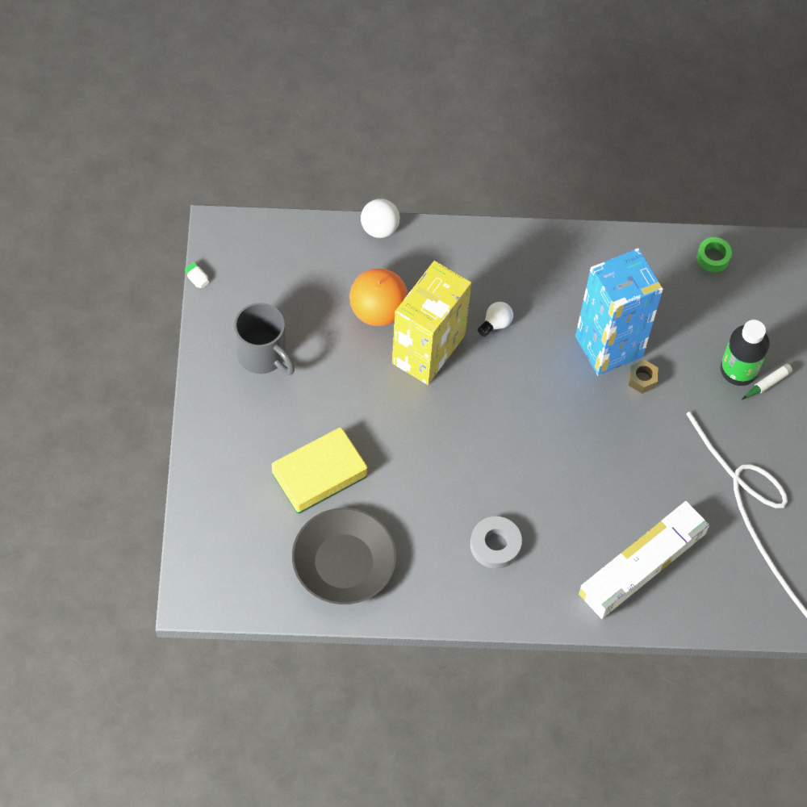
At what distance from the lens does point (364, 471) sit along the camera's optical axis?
281.8 centimetres

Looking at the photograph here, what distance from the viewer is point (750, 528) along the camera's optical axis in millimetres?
2820

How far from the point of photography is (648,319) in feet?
9.281

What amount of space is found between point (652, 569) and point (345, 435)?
17.99 inches

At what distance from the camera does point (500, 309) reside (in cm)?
292.3

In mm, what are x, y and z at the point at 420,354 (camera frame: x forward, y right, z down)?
(2844, 24, -68)

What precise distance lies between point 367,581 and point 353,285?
43.5 centimetres

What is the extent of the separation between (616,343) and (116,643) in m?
1.297

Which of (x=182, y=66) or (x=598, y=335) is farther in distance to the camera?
(x=182, y=66)

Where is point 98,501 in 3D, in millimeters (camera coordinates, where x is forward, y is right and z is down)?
(3839, -571, 183)

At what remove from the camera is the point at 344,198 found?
415.2 centimetres

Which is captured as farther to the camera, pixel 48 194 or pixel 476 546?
pixel 48 194

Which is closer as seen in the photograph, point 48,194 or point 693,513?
point 693,513

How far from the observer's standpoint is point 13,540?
379.9 centimetres

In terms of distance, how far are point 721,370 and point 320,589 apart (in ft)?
2.172

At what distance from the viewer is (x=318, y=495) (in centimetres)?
279.5

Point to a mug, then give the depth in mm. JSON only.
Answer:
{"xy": [261, 340], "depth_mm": 2928}

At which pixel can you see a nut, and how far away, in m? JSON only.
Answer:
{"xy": [643, 369], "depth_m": 2.920}

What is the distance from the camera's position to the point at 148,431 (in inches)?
153.83
